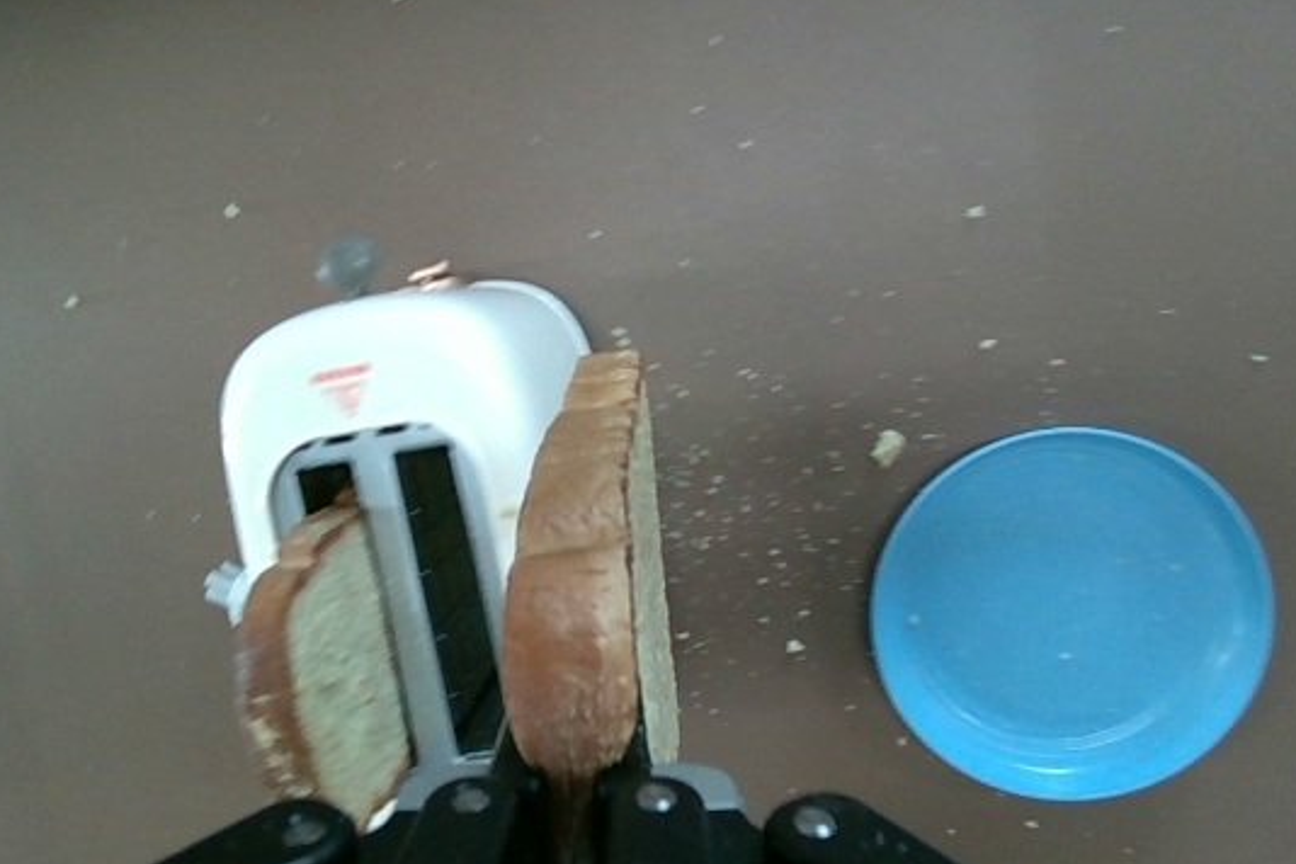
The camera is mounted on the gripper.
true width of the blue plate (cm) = 19.8
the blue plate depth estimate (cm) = 49.6
